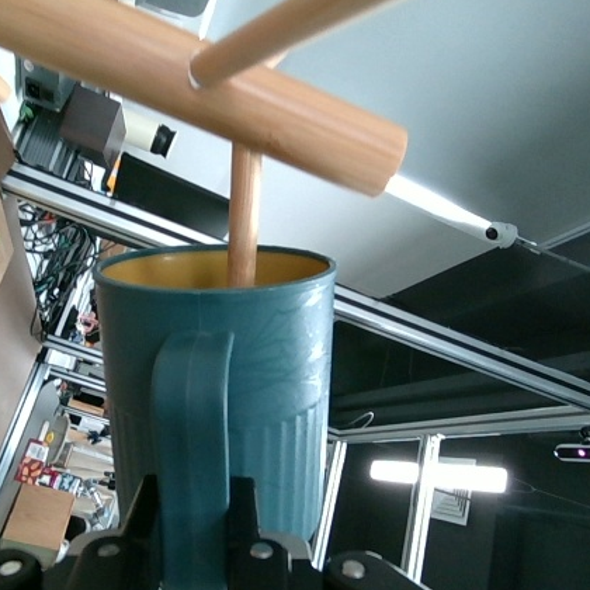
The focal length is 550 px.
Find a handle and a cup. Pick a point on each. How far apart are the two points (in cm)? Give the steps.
Handle: pixel (194, 358), depth: about 12.5 cm
Cup: pixel (219, 368), depth: about 12.4 cm
Offset across the image: about 0.6 cm
Depth offset = 12.5 - 12.4 = 0.1 cm
Distance = sqrt(offset across the image^2 + depth offset^2) = sqrt(0.6^2 + 0.1^2) = 0.6 cm
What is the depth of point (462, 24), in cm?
246.1
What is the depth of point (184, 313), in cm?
13.2
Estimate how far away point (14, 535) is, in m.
2.981
